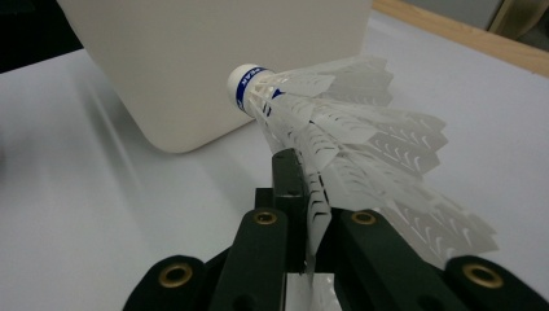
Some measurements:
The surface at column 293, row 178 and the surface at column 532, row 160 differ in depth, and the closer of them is the surface at column 293, row 178.
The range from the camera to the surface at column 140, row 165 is 24.9 centimeters.
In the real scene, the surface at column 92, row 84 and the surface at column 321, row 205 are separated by 36.2 centimeters, point to point.
